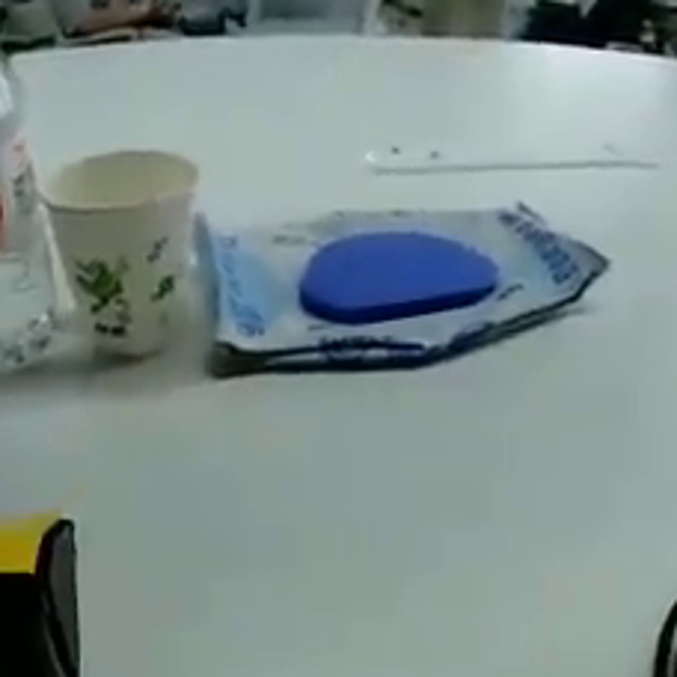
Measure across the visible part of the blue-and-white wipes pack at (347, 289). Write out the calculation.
True size ≈ 20.5 cm
Opposite edges: (211, 295), (594, 280)
Size in pixels = √((594 − 211)² + (295 − 280)²) = 383 px
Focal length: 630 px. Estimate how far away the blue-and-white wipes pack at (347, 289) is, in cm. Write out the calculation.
Distance from the camera = focal length × true size ÷ size in pixels = 630 × 20.5 ÷ 383 = 33.7 cm
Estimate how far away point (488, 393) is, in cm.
28.2
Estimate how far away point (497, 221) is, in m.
0.401
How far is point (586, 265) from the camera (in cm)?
35.0
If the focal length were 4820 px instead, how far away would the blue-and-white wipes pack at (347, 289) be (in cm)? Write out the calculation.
Distance from the camera = focal length × true size ÷ size in pixels = 4820 × 20.5 ÷ 383 = 258.0 cm
